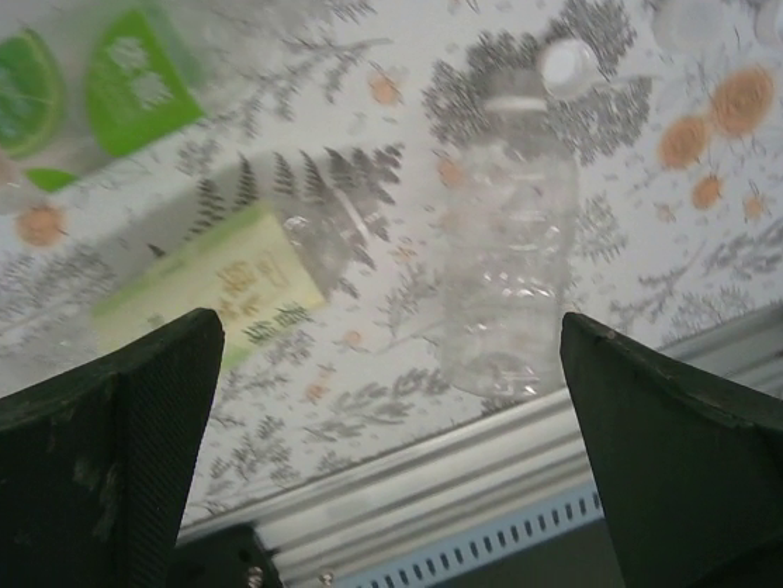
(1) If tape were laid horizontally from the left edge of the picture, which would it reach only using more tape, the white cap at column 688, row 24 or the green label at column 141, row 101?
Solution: the white cap
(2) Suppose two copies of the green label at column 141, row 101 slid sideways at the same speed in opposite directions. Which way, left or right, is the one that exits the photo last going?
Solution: right
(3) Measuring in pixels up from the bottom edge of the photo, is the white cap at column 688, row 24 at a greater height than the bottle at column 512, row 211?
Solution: yes
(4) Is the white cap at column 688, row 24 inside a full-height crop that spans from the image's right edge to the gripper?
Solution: yes
